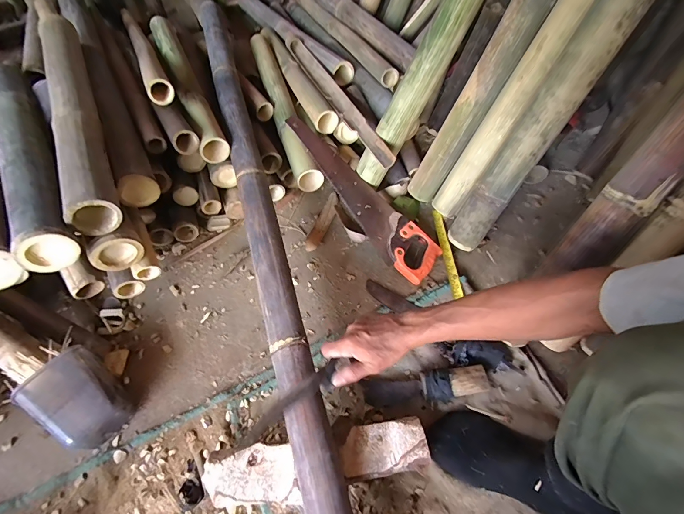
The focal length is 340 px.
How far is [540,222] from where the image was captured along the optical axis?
82.7 centimetres

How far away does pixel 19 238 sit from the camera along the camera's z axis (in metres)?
0.479

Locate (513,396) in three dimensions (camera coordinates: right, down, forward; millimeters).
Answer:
(302, 246, 605)

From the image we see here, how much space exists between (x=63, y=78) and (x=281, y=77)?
53.4 cm

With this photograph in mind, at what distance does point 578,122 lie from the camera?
104.1 cm

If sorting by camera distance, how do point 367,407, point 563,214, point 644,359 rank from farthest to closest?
1. point 563,214
2. point 367,407
3. point 644,359

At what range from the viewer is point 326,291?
742mm

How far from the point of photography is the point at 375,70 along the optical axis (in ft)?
3.088

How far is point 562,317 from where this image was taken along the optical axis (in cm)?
39.7

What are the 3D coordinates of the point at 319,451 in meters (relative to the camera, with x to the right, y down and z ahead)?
(-0.030, 0.267, 0.472)

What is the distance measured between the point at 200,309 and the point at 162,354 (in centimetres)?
10.7

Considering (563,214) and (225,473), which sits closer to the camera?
(225,473)

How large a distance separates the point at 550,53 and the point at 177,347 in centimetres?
86.3

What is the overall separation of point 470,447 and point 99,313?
0.724 metres

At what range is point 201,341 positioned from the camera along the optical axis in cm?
67.5

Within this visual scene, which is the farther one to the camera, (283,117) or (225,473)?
(283,117)

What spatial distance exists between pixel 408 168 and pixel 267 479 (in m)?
0.735

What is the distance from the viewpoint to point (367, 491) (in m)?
0.528

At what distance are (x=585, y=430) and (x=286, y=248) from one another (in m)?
0.648

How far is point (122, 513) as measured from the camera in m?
0.512

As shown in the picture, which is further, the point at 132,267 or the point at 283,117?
the point at 283,117

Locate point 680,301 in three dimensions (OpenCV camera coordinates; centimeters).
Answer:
(26.4, 3.4, 26.7)

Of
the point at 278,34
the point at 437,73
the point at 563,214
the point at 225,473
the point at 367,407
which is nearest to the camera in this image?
the point at 225,473
